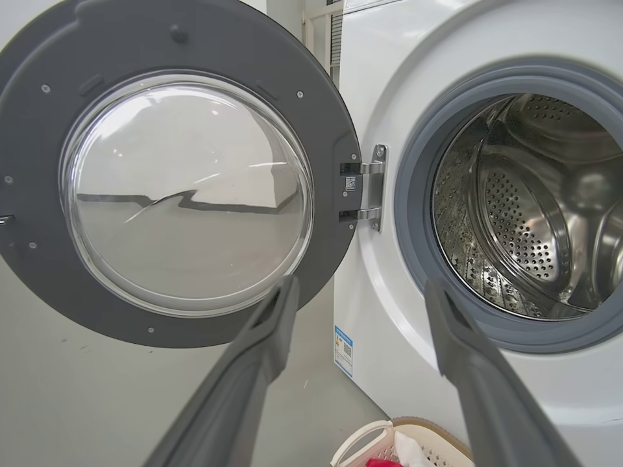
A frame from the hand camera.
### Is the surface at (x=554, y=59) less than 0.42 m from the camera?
Yes.

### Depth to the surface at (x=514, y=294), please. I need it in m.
That's 0.613 m.

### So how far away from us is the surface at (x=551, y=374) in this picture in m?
Approximately 0.336 m.

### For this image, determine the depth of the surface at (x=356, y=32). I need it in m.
The depth is 0.443 m.

